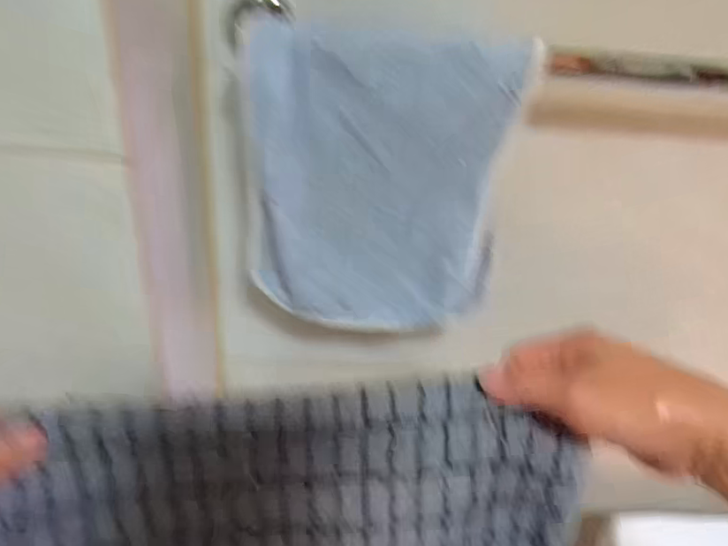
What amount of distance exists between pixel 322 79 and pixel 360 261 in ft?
0.488

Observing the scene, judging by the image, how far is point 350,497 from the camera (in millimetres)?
309

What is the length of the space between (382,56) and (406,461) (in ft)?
0.800

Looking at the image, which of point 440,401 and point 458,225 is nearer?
point 440,401

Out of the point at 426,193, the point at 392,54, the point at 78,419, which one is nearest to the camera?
the point at 78,419

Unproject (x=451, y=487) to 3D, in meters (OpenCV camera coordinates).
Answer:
(0.045, 0.111, 0.308)

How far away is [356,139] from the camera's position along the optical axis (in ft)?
1.359

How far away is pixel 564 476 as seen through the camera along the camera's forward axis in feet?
0.977

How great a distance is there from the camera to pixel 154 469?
299 millimetres

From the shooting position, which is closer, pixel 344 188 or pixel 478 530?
pixel 478 530

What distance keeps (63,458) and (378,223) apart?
0.883 feet

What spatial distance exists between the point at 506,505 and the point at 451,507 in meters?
0.034

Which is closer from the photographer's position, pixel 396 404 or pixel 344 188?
pixel 396 404

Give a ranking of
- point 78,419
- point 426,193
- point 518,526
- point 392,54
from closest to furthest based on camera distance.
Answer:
point 78,419
point 518,526
point 392,54
point 426,193

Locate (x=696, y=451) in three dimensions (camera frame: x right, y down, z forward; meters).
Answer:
(0.141, 0.076, 0.254)

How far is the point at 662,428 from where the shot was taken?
253 mm

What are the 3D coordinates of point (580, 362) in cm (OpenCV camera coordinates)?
(10.1, 4.2, 27.9)

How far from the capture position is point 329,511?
1.017 feet

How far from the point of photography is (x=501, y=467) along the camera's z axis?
12.07 inches

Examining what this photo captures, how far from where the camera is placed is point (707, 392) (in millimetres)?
248

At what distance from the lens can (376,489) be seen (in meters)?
0.308

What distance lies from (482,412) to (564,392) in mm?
50

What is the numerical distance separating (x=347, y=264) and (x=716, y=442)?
28.7 centimetres
